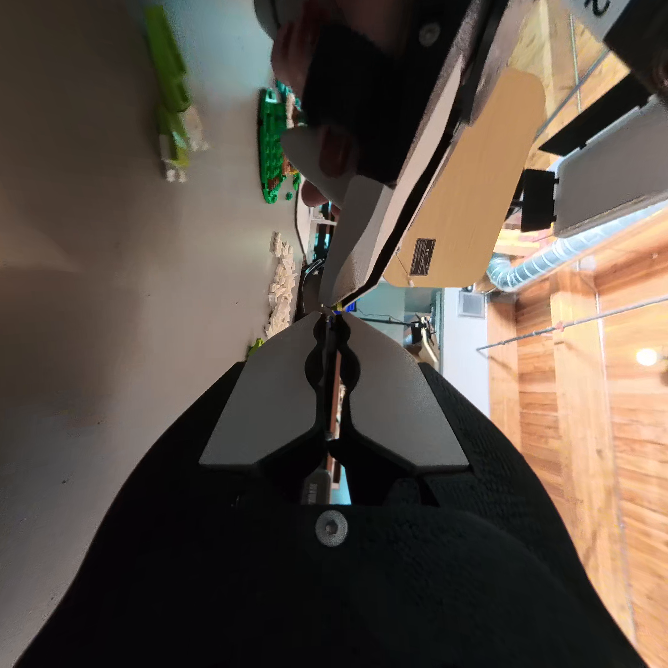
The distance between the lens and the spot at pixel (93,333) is 3.2 inches.
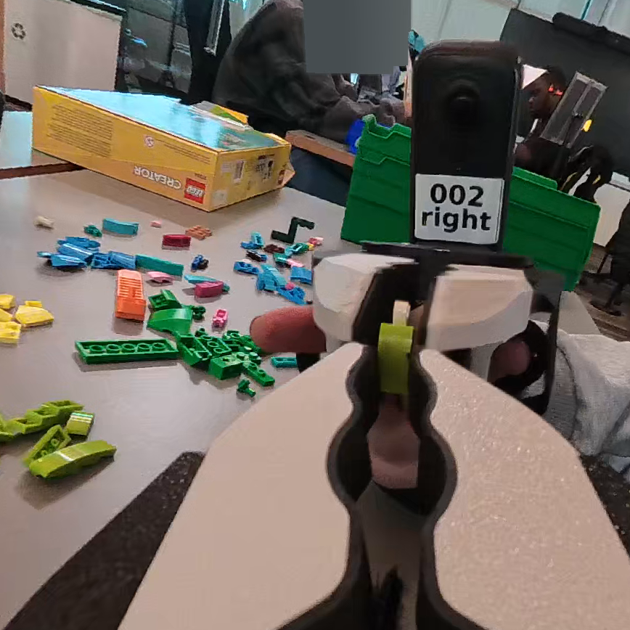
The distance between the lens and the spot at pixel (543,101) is 112.9 inches.
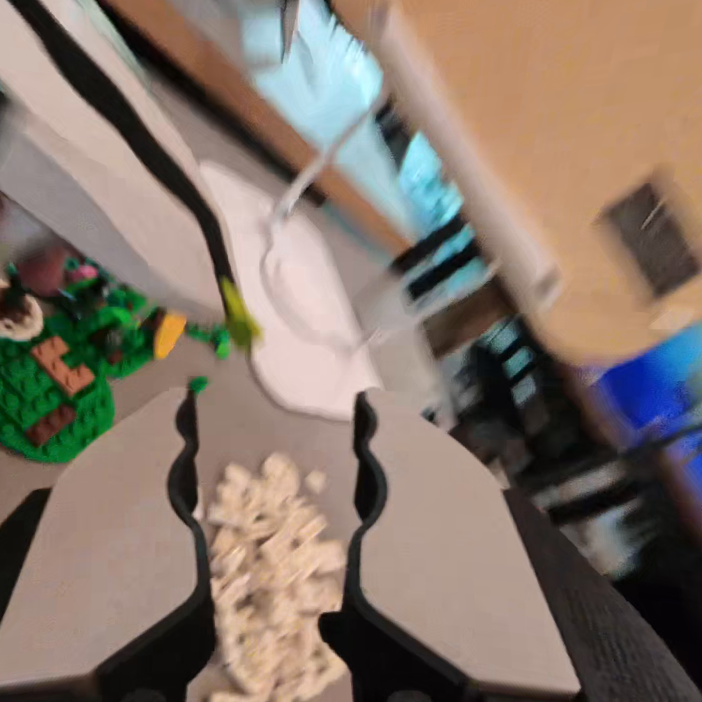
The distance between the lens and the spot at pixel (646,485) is 58.1 inches.
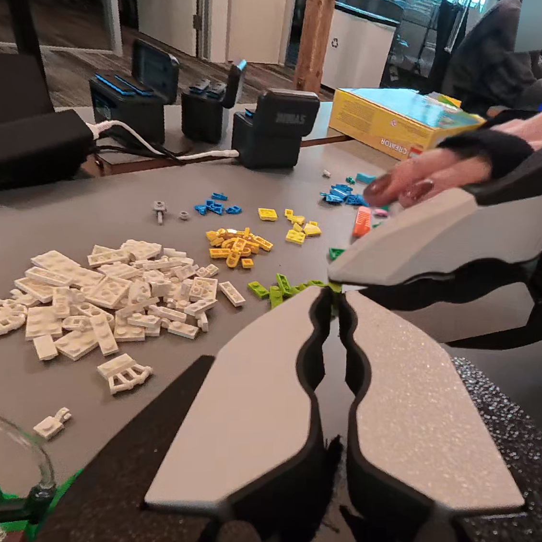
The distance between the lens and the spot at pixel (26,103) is 17.5 inches.
